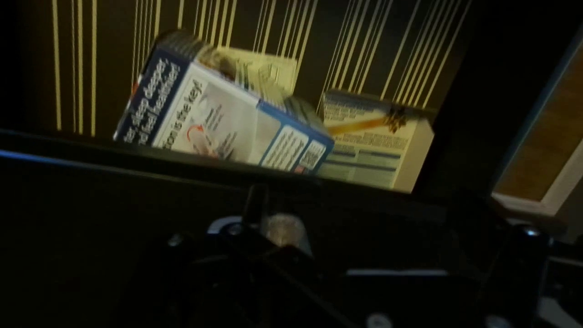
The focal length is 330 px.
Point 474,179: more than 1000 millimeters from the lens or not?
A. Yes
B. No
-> B. No
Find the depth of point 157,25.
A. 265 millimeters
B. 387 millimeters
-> B. 387 millimeters
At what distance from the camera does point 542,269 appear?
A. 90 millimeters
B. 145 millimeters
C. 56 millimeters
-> A. 90 millimeters
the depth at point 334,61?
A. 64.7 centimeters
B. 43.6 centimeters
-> B. 43.6 centimeters
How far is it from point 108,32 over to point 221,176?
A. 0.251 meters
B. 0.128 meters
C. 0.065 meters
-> A. 0.251 meters
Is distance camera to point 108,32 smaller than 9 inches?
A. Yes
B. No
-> B. No
